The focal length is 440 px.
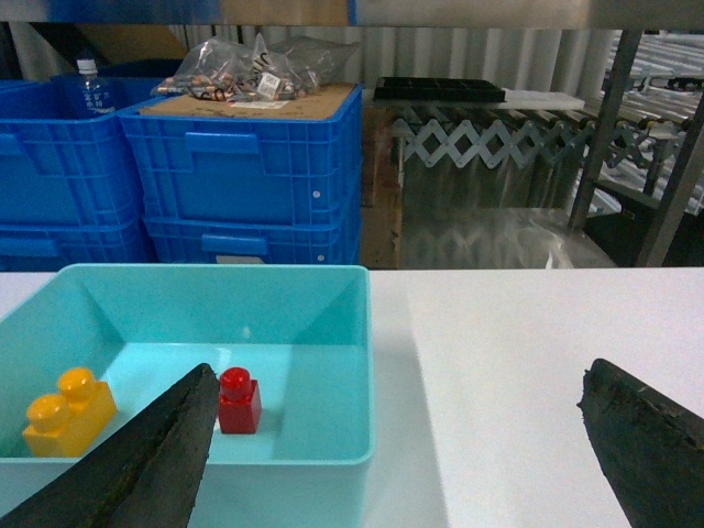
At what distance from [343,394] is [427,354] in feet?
0.36

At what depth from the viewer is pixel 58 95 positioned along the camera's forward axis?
0.93 m

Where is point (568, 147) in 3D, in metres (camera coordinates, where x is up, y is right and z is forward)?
(0.440, 0.724, 1.516)

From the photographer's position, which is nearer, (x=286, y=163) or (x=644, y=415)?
(x=644, y=415)

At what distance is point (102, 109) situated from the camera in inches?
34.82

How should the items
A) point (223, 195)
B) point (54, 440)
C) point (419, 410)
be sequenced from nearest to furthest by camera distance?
point (54, 440)
point (419, 410)
point (223, 195)

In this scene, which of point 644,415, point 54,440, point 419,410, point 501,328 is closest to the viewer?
point 644,415

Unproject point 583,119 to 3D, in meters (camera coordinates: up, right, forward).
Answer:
(0.540, 0.778, 1.516)

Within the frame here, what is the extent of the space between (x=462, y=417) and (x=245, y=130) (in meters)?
0.46

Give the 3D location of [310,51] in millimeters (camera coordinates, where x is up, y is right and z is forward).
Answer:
(442, -93, 866)

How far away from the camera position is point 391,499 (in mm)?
343

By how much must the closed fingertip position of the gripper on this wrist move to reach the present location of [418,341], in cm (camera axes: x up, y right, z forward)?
(-5.3, 6.0, 40.6)

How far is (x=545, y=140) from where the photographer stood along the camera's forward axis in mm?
1503

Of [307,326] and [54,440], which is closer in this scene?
[54,440]

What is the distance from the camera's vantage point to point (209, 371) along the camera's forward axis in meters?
0.10

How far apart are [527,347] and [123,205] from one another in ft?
1.96

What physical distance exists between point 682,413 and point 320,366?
40.3 cm

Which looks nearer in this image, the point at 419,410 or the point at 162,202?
the point at 419,410

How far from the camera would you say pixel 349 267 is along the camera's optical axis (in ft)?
1.48

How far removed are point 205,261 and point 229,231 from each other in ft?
0.25

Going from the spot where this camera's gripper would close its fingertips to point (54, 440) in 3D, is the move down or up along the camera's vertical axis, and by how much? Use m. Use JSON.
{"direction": "down", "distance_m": 0.103}

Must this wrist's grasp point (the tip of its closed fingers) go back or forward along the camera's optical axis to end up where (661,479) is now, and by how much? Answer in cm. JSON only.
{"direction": "back", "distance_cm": 2.3}

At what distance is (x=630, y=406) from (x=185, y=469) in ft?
0.28

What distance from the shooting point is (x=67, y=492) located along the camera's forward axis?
64 millimetres

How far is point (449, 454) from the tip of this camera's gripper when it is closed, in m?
0.32

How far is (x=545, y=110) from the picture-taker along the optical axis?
5.211ft

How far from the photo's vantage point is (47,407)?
335 millimetres
